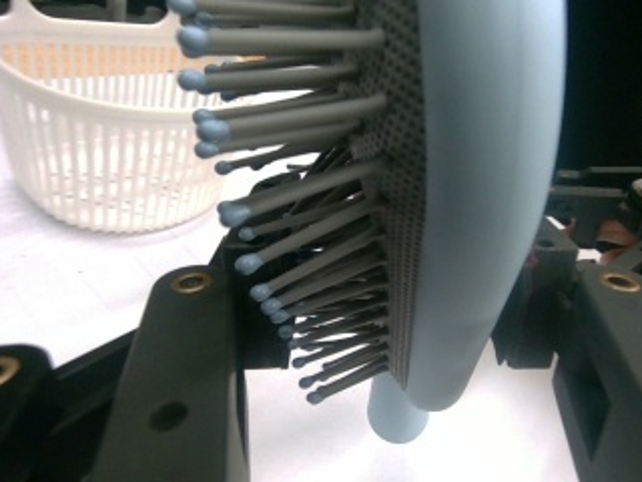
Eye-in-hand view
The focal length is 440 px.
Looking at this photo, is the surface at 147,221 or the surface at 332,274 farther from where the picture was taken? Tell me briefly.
I think the surface at 147,221.
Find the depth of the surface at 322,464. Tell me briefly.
Approximately 223 mm.
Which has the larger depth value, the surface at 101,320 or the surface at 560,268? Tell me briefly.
The surface at 101,320 is the more distant one.
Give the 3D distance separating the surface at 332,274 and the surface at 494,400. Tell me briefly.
I get 260 mm.
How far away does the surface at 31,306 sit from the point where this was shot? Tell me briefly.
The camera is 234 mm from the surface at 31,306.
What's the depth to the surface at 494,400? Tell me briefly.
Estimated at 289 mm.
